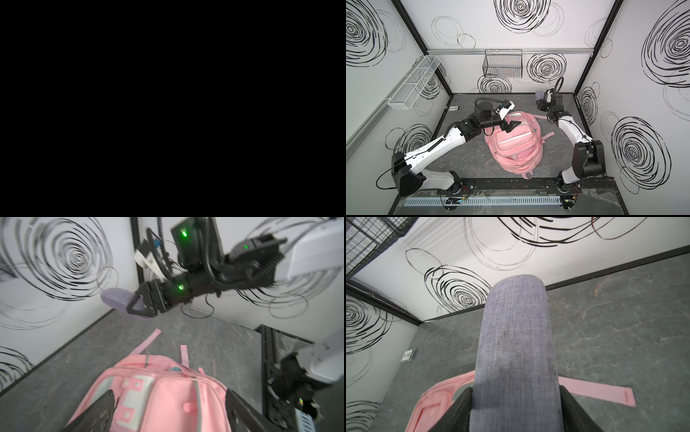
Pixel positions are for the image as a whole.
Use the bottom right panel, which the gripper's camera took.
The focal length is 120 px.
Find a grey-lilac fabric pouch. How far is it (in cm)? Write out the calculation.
Position in the image: (515, 338)
Endpoints: (477, 353), (555, 353)
Size in pixels = 555 - 477 = 78 px
Real size ≈ 5.7 cm
Distance = focal length × real size / size in pixels = 120 × 5.7 / 78 = 8.8 cm
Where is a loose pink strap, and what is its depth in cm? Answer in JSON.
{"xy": [597, 393], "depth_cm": 23.0}
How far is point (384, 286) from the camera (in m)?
0.560
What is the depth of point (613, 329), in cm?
26.4
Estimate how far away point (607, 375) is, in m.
0.234
